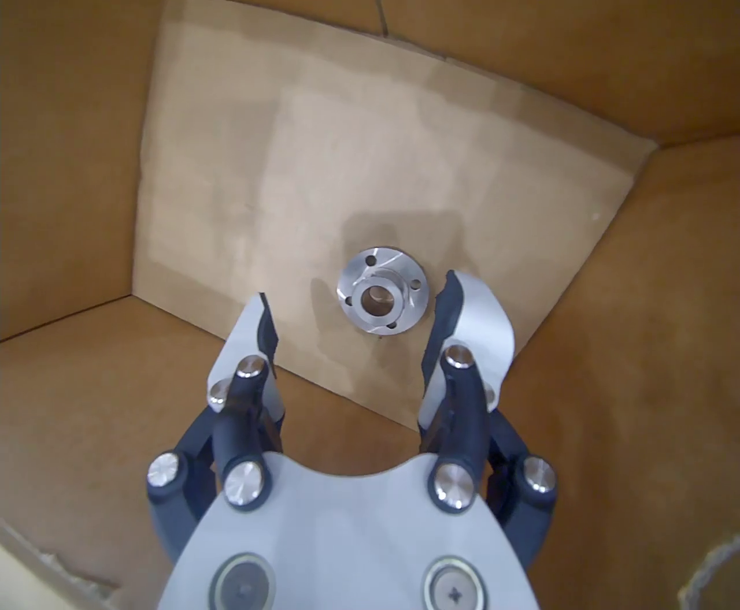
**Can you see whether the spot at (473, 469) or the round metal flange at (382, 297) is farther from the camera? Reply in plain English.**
The round metal flange at (382, 297), it's more distant.

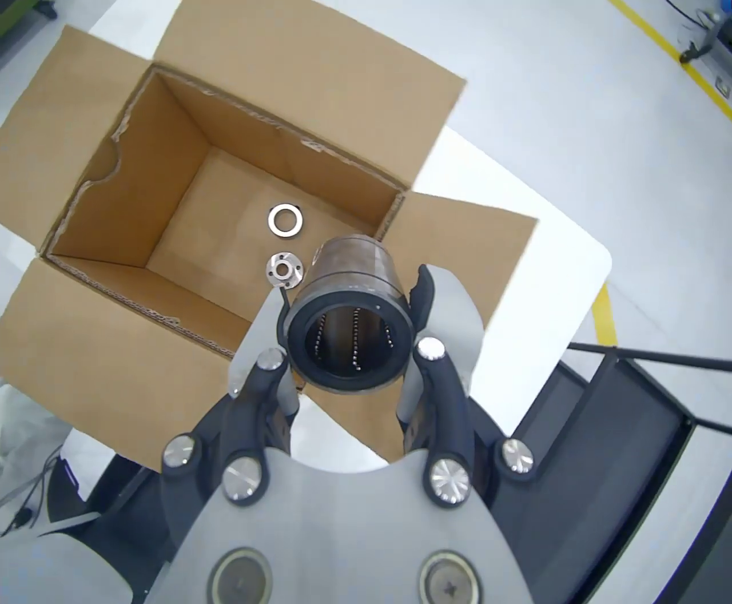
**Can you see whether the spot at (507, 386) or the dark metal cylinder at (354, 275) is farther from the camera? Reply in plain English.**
The spot at (507, 386), it's more distant.

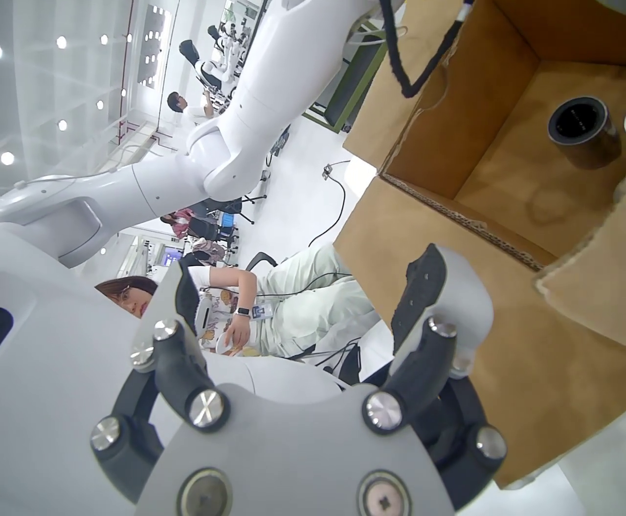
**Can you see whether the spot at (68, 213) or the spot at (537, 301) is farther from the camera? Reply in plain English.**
The spot at (68, 213), it's more distant.

